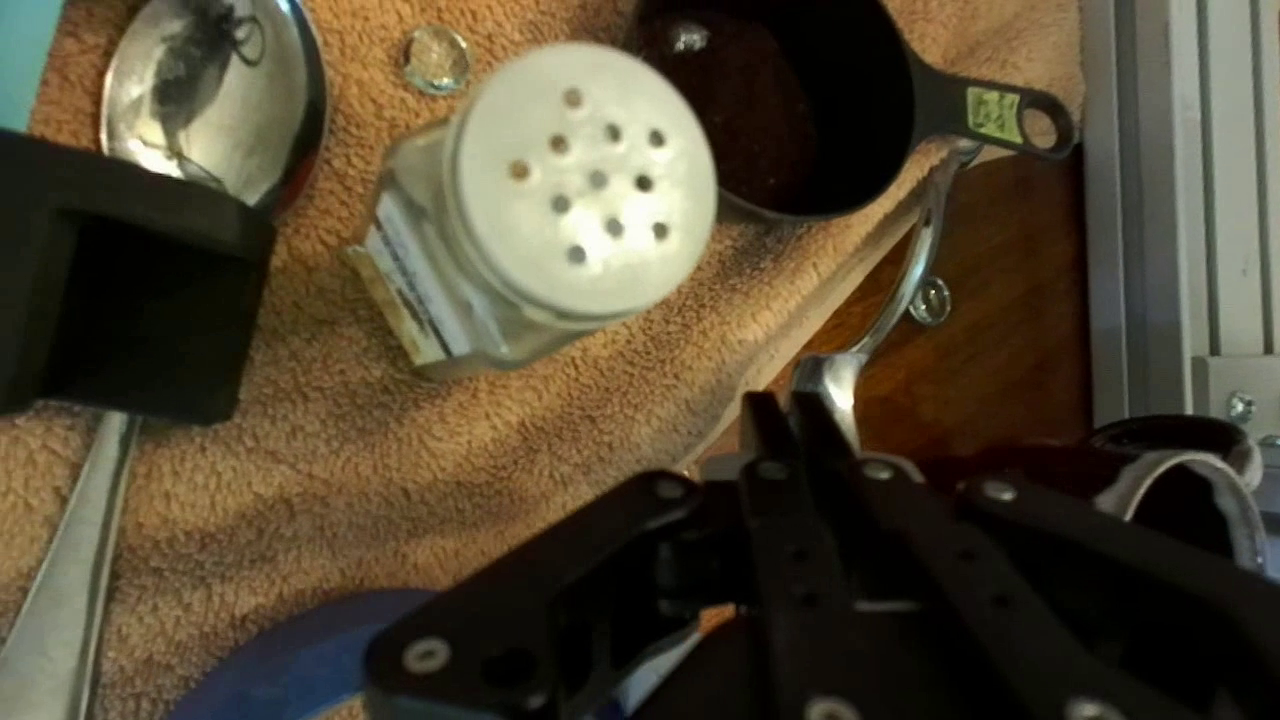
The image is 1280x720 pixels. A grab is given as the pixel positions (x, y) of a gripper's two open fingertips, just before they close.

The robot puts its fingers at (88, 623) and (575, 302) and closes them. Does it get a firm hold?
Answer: No

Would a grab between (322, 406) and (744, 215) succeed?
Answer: Yes

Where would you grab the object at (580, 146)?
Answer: [[391, 58], [634, 359]]

